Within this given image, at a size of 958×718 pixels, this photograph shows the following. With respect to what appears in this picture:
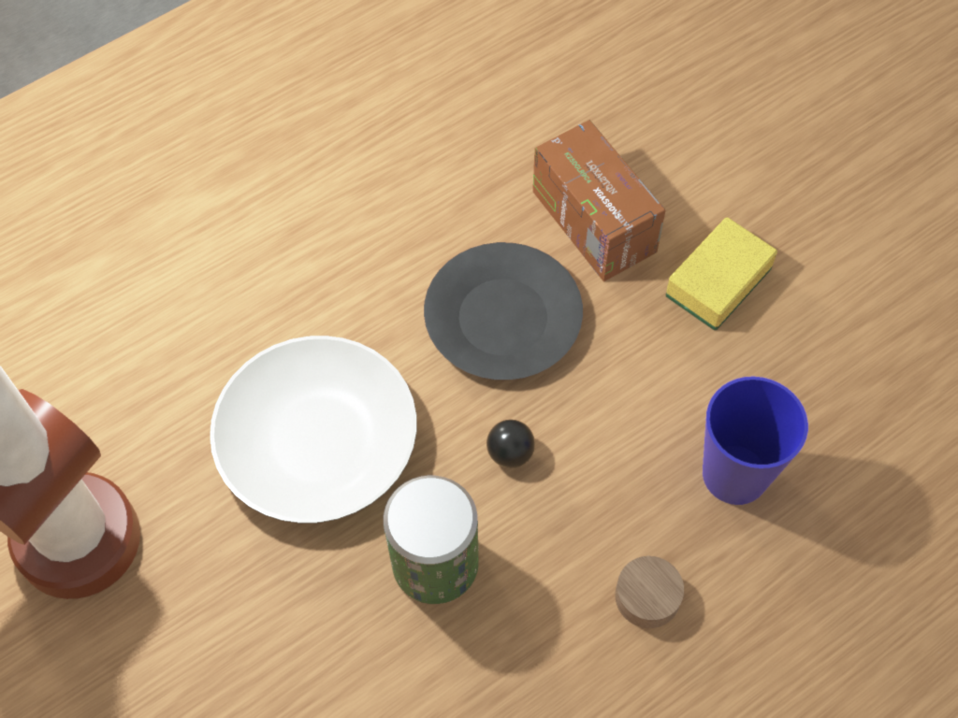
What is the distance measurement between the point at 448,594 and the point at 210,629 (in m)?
0.203

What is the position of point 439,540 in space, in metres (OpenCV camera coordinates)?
(-0.031, 0.141, 1.023)

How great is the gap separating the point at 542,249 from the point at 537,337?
0.328ft

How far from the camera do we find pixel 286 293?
1.258m

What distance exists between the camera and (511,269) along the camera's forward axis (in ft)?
4.127

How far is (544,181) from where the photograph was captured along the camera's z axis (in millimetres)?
1269

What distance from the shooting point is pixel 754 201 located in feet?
4.275

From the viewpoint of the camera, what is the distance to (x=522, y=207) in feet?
4.272

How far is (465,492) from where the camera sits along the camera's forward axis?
1.044m

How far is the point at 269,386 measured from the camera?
1.196 metres

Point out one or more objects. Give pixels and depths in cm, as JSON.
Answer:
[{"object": "box", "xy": [597, 200], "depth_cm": 121.6}, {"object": "sponge", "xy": [720, 273], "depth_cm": 122.5}]

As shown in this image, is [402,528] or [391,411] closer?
[402,528]

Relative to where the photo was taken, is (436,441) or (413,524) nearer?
(413,524)

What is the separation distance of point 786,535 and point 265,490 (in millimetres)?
453

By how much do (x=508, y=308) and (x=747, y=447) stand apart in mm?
256

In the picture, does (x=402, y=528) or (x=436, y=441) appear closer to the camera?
(x=402, y=528)

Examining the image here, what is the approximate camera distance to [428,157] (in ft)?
4.368

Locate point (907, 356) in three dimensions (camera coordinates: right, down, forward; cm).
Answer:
(39.6, -0.2, 122.0)
